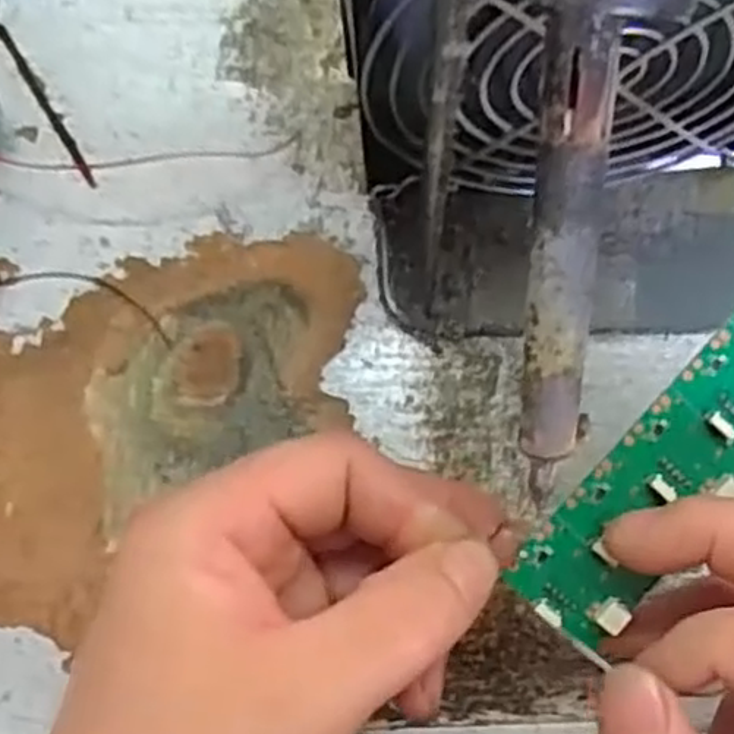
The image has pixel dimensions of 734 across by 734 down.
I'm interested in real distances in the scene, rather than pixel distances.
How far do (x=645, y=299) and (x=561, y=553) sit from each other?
4.12 inches

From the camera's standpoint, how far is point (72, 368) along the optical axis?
0.284 m

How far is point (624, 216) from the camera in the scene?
0.289m

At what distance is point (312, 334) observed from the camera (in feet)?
0.936

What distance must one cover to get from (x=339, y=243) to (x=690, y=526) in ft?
0.472

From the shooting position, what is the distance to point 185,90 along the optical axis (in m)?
0.306

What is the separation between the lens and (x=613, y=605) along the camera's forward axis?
0.668 feet

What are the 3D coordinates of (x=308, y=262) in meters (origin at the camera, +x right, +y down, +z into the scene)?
(-0.015, -0.028, 0.291)

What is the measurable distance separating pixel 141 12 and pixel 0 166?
6.1cm

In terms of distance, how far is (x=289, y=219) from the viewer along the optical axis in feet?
0.964

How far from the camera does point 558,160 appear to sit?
0.160 metres

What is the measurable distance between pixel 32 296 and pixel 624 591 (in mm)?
185

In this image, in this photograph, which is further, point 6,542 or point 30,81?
point 30,81

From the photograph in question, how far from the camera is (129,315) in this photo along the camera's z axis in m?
0.288

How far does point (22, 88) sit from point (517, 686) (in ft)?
0.723

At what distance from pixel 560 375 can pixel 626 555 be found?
48mm

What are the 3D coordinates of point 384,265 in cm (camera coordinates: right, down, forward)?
(0.7, -2.8, 28.8)

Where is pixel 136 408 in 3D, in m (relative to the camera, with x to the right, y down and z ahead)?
(-0.063, 0.014, 0.282)

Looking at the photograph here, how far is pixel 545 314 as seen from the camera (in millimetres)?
173
